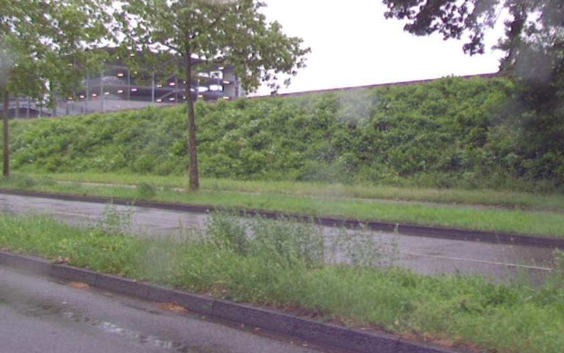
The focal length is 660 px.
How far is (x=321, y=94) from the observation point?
44.0m

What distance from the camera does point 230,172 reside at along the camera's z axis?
38.2 metres

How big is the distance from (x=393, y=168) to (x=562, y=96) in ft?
41.1

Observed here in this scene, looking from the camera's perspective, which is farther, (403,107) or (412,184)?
(403,107)

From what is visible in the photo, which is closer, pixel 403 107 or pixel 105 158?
pixel 403 107

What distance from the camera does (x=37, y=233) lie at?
9473 millimetres

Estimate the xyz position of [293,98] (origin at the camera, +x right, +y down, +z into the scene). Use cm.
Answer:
(89, -529, 4605)

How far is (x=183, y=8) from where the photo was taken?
20747 mm

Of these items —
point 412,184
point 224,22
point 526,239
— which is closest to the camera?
point 526,239

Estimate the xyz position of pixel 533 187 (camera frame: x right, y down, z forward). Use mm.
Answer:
(9567, 429, 24571)

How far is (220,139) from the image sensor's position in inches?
1745

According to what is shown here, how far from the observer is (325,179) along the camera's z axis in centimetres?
3269

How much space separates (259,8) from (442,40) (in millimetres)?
8244

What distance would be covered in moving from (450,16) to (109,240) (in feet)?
59.4

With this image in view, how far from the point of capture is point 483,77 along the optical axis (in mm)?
36917

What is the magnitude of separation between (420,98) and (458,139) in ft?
21.1

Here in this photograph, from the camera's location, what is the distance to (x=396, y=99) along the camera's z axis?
37619 mm

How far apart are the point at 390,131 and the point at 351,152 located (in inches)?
92.5

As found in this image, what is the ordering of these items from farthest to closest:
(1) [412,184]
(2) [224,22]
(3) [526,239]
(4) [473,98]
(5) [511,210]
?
(4) [473,98] > (1) [412,184] > (2) [224,22] > (5) [511,210] > (3) [526,239]

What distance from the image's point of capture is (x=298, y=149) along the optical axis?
37.1m

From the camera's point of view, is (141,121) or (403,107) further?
(141,121)

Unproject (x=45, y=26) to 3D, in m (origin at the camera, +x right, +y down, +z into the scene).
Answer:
(-11.68, -7.28, 33.54)

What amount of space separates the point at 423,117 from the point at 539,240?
897 inches
